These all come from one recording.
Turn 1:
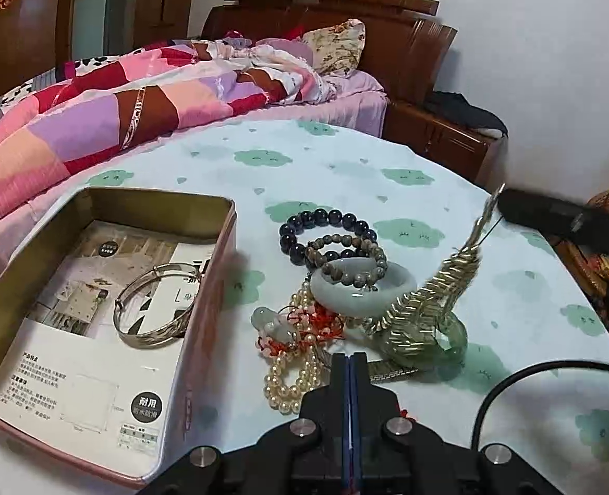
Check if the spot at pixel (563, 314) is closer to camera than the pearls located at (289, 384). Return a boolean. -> False
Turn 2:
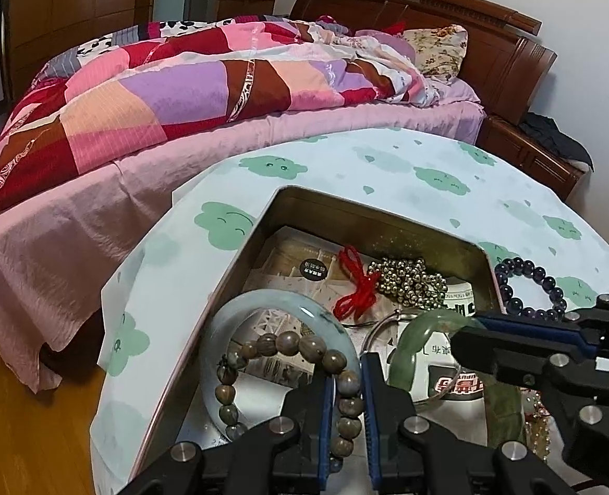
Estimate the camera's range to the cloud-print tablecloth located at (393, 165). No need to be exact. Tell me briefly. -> That's 343 mm.
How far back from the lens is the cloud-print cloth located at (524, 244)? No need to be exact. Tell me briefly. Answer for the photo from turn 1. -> 303 mm.
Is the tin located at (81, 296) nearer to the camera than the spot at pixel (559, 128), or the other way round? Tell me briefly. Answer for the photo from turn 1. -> The tin located at (81, 296) is closest.
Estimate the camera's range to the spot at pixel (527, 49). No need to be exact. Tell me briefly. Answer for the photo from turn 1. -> It's about 1095 mm away.
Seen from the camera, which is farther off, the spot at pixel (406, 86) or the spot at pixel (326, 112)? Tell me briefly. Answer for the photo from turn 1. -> The spot at pixel (406, 86) is the farther one.
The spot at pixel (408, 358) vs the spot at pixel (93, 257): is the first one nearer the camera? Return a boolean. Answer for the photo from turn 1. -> True
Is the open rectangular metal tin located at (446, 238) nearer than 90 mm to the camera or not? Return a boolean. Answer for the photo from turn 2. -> False
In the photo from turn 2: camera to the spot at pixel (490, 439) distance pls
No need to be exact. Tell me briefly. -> Close to 122 mm.
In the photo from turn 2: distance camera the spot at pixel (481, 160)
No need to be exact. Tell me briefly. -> Maybe 396 mm.
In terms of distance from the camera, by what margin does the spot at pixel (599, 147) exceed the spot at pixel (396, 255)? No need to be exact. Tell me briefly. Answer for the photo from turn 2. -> It's 835 mm farther away.
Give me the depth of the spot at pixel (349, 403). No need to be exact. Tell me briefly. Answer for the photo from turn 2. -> Looks like 94 mm.
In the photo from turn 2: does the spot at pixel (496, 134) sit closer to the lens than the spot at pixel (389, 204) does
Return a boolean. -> False
